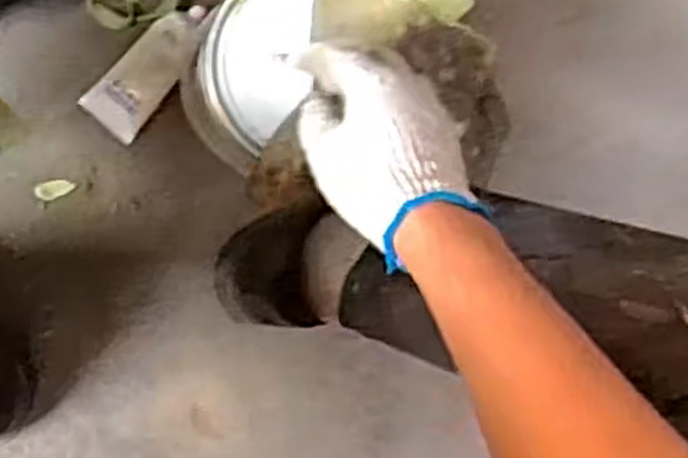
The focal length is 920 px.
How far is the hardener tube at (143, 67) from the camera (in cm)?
75.5
